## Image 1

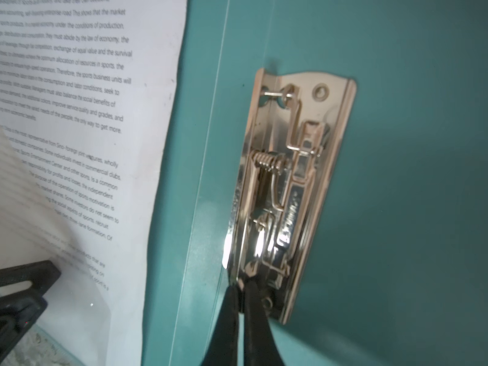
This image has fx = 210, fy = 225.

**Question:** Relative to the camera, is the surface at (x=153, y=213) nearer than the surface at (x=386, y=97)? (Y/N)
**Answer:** N

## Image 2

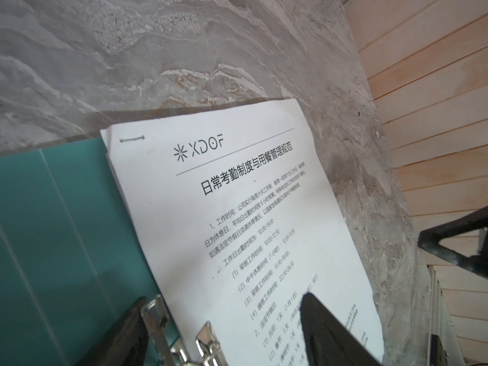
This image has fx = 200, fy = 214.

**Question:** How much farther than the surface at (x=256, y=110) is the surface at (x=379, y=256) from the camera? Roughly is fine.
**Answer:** By about 16 centimetres.

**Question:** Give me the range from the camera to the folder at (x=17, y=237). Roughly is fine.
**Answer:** That's 7 centimetres.

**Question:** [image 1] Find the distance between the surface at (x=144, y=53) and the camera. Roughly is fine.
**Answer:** The depth is 10 centimetres.

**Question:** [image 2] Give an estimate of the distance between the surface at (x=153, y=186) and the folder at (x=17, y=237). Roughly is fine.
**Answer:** Just about 6 centimetres.

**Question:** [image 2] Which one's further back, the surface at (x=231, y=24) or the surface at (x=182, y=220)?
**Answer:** The surface at (x=231, y=24) is the farther one.

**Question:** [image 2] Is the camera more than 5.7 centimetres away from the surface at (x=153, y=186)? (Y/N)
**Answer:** Y

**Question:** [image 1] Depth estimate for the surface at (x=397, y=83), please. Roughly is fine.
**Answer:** Roughly 7 centimetres.

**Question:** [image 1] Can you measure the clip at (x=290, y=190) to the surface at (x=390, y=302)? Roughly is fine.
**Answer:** I get 6 centimetres.

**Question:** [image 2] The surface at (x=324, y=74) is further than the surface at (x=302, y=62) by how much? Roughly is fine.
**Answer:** 5 centimetres, approximately.

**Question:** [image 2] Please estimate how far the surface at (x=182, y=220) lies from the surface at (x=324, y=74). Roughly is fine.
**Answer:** ~33 centimetres

